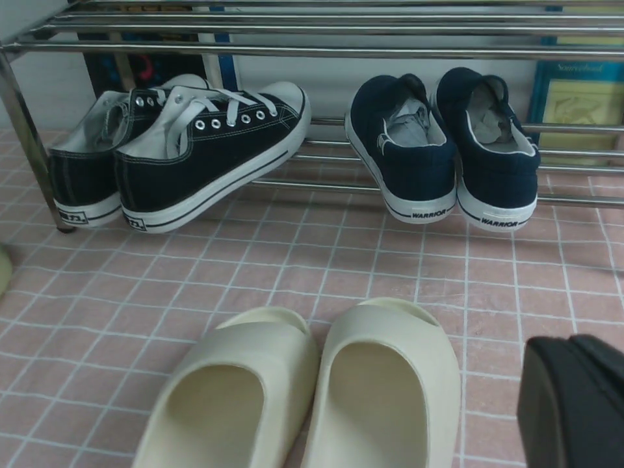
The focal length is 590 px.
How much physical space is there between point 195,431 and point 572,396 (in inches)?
15.37

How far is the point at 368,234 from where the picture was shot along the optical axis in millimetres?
676

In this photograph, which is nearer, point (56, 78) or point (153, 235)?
point (153, 235)

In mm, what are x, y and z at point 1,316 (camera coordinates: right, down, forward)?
(-327, 87, 627)

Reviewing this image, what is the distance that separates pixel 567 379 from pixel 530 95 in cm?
71.7

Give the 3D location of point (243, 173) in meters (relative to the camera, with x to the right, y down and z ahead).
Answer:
(-0.073, -0.065, 0.630)

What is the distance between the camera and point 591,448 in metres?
0.077

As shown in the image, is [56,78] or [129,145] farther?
[56,78]

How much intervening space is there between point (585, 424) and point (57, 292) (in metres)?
0.650

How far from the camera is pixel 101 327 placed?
59.8cm

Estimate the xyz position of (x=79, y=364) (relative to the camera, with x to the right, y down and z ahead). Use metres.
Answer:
(-0.220, 0.124, 0.561)

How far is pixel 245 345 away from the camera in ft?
1.436

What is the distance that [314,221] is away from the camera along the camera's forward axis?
70.6 centimetres

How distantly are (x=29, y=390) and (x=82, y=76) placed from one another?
552mm

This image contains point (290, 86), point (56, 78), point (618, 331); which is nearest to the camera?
point (618, 331)

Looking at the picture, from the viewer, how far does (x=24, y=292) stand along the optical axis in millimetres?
655

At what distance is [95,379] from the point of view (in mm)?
543

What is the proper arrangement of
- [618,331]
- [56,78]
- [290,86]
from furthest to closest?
1. [56,78]
2. [290,86]
3. [618,331]

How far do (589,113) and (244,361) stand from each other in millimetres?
547

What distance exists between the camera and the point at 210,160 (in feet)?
1.974

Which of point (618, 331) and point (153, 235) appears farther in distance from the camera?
point (153, 235)

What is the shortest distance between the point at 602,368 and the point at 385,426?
0.364 m

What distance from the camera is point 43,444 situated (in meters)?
0.495
